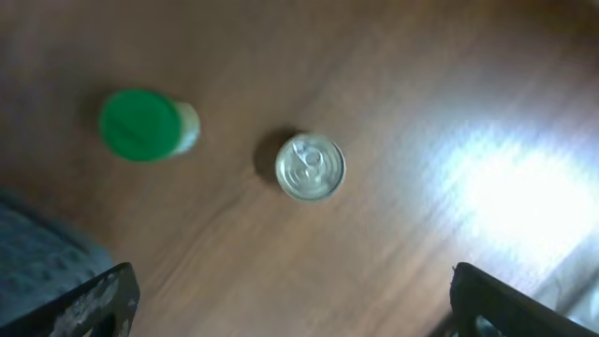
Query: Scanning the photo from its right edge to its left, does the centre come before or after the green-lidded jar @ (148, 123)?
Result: Before
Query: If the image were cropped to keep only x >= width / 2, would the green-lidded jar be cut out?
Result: Yes
